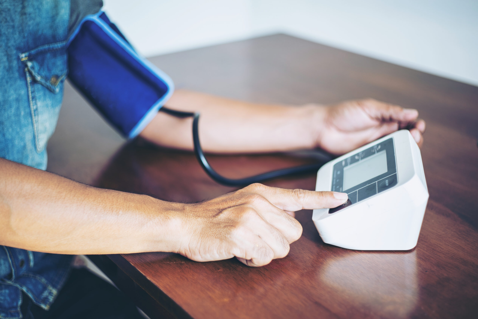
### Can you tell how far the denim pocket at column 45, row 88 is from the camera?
About 56 centimeters.

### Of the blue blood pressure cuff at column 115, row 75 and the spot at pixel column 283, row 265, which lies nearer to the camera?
That's the spot at pixel column 283, row 265.

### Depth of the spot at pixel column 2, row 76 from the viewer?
Estimated at 51 centimeters.

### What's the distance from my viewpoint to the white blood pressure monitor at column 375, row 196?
It's roughly 44 centimeters from the lens.

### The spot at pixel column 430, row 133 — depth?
About 64 centimeters.

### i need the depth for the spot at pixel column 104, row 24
60 centimeters, roughly.

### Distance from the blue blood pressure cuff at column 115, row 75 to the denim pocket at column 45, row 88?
The distance is about 9 centimeters.

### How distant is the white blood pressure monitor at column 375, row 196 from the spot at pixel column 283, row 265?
My estimate is 11 centimeters.

